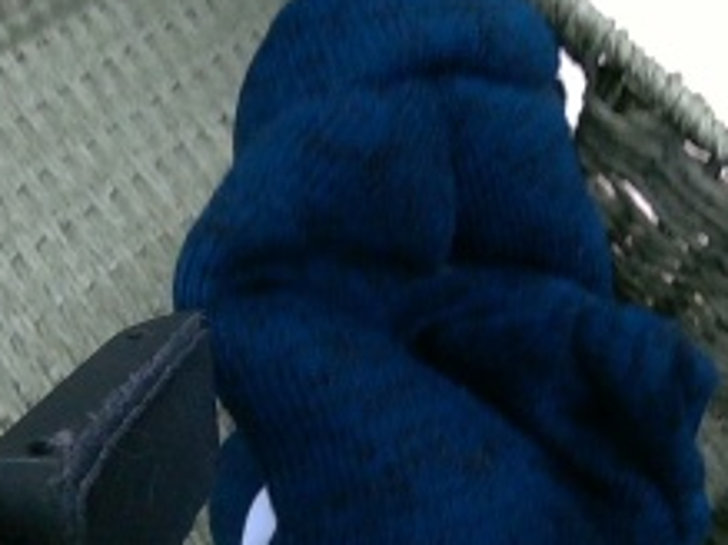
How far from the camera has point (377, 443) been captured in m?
0.12

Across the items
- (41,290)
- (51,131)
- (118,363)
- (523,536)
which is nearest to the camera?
(118,363)

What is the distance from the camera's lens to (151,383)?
79mm

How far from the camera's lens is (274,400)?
0.406 feet

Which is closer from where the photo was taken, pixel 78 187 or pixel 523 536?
pixel 523 536

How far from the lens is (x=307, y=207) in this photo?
0.13 m

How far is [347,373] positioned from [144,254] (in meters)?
0.16

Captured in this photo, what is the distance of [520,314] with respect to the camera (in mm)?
137

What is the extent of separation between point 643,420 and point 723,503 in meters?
0.11

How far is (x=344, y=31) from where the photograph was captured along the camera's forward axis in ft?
0.45

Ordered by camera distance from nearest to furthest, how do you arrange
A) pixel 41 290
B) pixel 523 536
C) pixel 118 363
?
pixel 118 363
pixel 523 536
pixel 41 290

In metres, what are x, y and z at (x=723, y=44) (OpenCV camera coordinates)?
(0.141, -0.089, 0.274)

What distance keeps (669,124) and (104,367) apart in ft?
0.39

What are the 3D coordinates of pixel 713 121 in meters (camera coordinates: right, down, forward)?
(0.068, -0.030, 0.136)

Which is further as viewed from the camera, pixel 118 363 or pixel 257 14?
pixel 257 14

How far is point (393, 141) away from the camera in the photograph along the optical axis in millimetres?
131

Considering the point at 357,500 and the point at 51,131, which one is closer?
the point at 357,500

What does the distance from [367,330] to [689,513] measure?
7.6cm

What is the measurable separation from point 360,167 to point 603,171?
0.258 feet

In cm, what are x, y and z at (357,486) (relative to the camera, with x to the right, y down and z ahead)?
(-0.1, 3.7, 12.3)

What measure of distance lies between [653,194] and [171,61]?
20.4cm

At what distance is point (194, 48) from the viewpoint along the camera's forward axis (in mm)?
297

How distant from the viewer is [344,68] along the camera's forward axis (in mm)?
135
